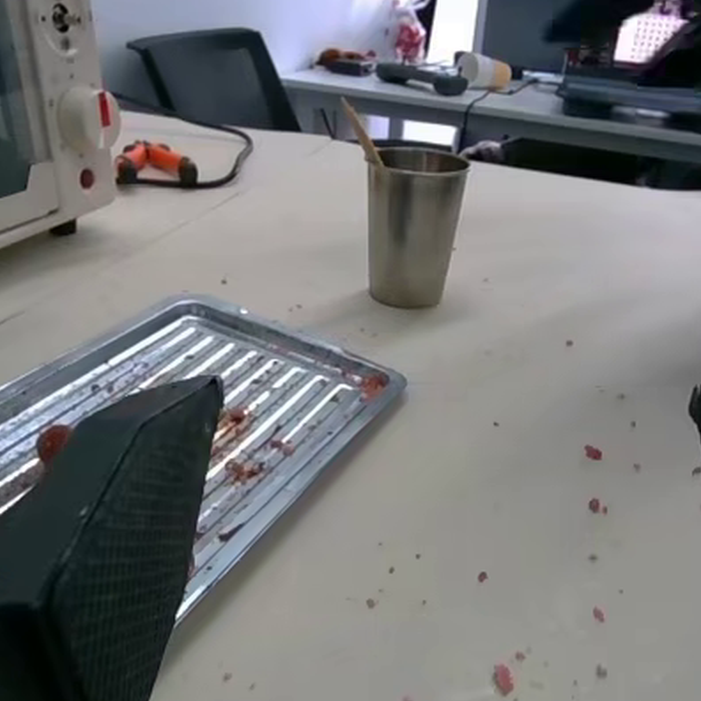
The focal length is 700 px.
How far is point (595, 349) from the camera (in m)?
0.399
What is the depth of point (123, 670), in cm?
6.9
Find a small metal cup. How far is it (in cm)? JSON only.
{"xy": [416, 192], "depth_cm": 40.0}
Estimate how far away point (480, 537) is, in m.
0.257
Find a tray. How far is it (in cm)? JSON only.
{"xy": [301, 395], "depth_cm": 32.5}
